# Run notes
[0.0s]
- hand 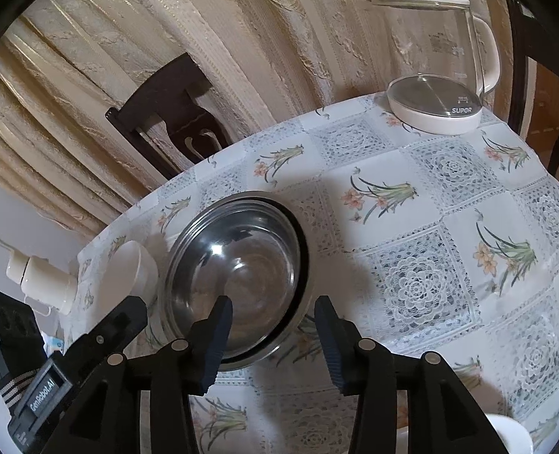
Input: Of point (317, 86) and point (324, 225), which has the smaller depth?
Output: point (324, 225)
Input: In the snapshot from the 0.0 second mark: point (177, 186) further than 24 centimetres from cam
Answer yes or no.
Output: yes
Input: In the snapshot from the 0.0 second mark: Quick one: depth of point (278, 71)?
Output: 41.0 centimetres
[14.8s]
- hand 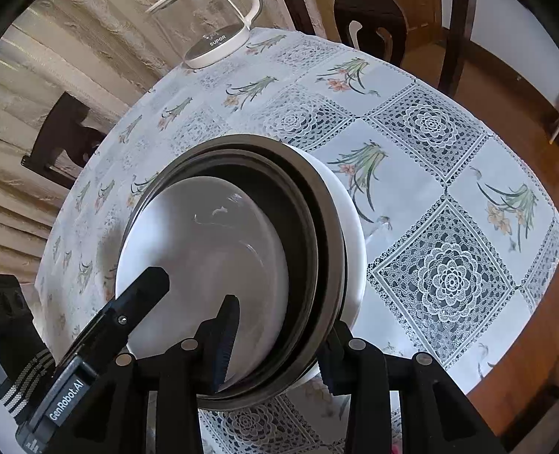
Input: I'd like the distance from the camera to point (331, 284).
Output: 9.1 centimetres
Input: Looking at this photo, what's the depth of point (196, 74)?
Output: 35.3 centimetres
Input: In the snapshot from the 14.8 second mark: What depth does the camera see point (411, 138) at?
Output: 17.3 centimetres
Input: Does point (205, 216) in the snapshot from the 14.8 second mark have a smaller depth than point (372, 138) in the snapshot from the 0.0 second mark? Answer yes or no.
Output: yes
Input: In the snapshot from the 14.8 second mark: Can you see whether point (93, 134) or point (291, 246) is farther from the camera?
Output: point (93, 134)
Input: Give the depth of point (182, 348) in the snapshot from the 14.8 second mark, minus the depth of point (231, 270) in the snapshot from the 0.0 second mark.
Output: -16.0 centimetres
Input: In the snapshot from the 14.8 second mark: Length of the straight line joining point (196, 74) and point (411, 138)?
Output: 39.9 centimetres
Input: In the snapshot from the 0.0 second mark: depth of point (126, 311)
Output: 11.0 centimetres
